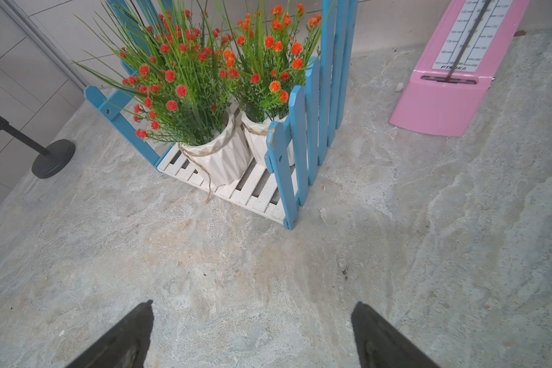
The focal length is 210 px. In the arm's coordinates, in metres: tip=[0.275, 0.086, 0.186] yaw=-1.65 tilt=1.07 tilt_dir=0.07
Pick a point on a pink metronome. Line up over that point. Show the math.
Pink metronome: at (452, 77)
Going straight down, the gripper lands at: (294, 327)
Error right in the picture ≈ 0.227 m
Error up in the picture ≈ 0.246 m
Picture right, in the arm's axes = (cos(yaw), sin(yaw)) = (cos(-1.65), sin(-1.65)) = (-0.079, -0.997)
Picture up, in the arm's axes = (-sin(yaw), cos(yaw)) = (0.997, -0.079)
Move = error right × picture right + error up × picture up = 0.227 × (-0.079, -0.997) + 0.246 × (0.997, -0.079) = (0.227, -0.246) m
Goal = tip + move = (0.275, 0.086) + (0.227, -0.246) = (0.502, -0.160) m
Length of the move = √(0.227² + (-0.246)²) = 0.335 m
Lined up before the move (within 0.02 m)? 0.335 ≥ 0.02, so no
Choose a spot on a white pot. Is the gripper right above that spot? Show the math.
White pot: at (258, 141)
Going straight down, the gripper lands at: (294, 327)
Error right in the picture ≈ -0.021 m
Error up in the picture ≈ 0.198 m
Picture right, in the arm's axes = (cos(yaw), sin(yaw)) = (cos(-1.65), sin(-1.65)) = (-0.079, -0.997)
Picture up, in the arm's axes = (-sin(yaw), cos(yaw)) = (0.997, -0.079)
Move = error right × picture right + error up × picture up = -0.021 × (-0.079, -0.997) + 0.198 × (0.997, -0.079) = (0.199, 0.005) m
Goal = tip + move = (0.275, 0.086) + (0.199, 0.005) = (0.474, 0.091) m
Length of the move = √(0.199² + 0.005²) = 0.199 m
Lined up (within 0.02 m)? 0.199 ≥ 0.02, so no
